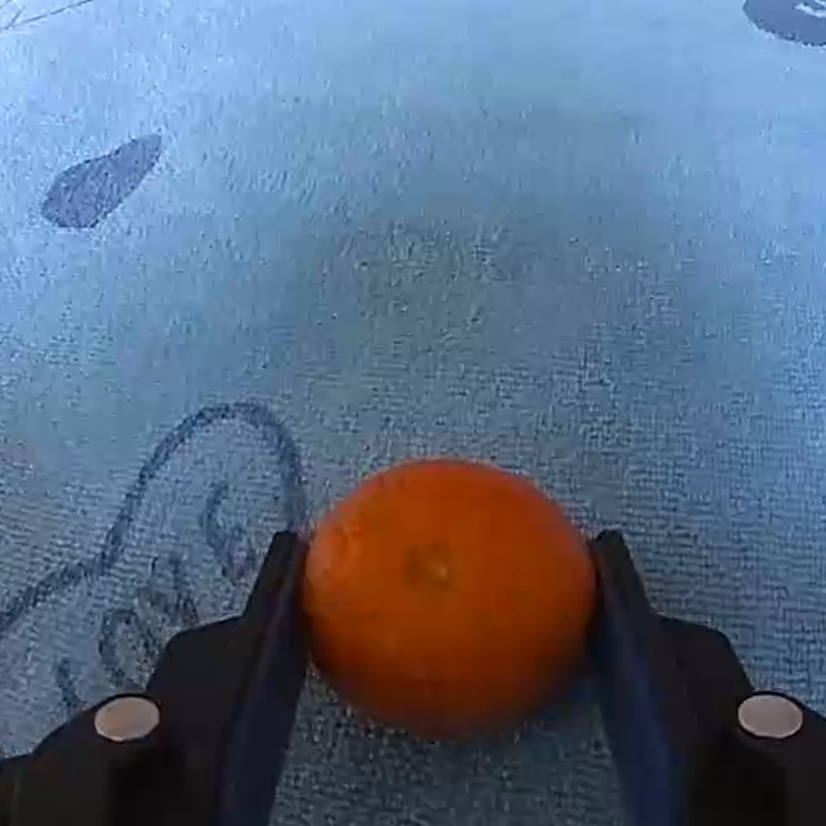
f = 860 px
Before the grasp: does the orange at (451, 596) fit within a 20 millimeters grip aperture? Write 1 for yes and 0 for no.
0
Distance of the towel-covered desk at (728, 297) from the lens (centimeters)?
Approx. 16 centimeters.
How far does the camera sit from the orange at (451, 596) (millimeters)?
Approx. 98 millimeters.
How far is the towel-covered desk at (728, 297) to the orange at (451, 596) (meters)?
Approx. 0.09 meters.
